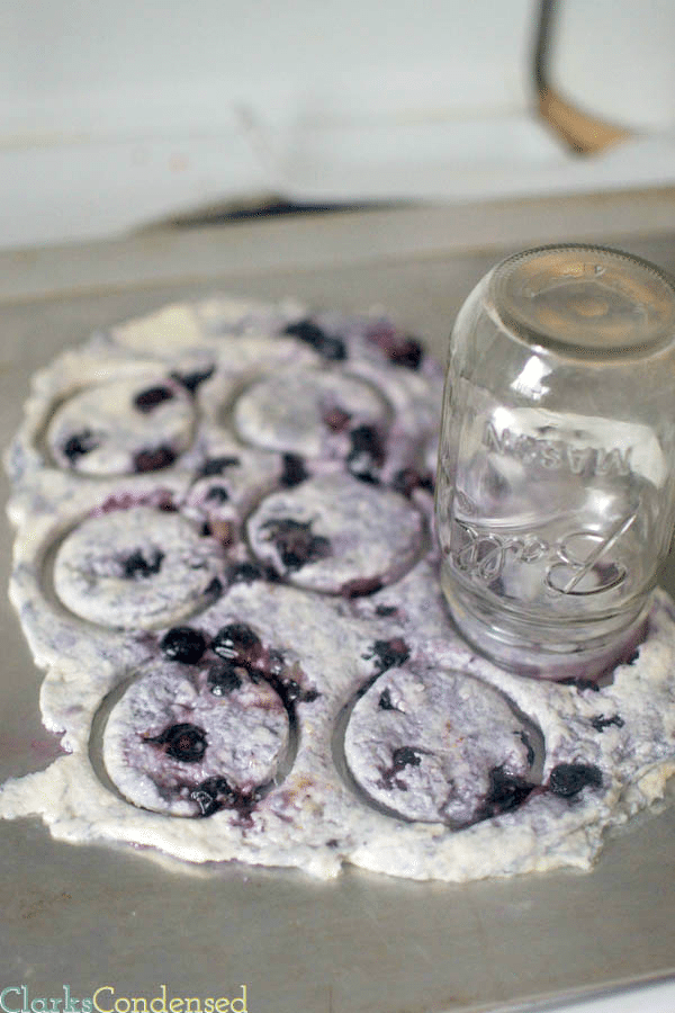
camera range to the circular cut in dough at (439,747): 0.60 m
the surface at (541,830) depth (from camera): 0.58 m
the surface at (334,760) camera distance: 0.60 m
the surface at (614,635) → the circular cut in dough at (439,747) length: 0.09 m
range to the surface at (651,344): 0.58 m
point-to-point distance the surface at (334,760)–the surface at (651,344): 0.19 m
